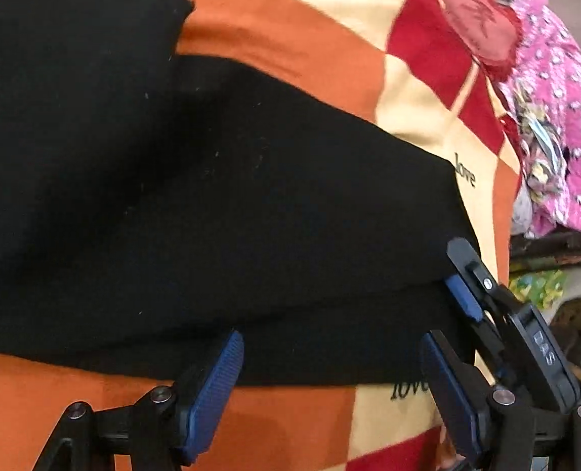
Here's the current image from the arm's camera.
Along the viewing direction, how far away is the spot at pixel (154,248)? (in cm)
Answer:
10.5 centimetres
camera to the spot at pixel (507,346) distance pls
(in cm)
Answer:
14.0 centimetres
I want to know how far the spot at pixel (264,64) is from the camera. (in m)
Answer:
0.157 metres
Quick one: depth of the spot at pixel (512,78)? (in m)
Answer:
0.695 metres
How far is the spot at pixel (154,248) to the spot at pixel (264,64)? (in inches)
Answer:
4.6 inches
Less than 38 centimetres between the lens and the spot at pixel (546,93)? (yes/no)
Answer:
no
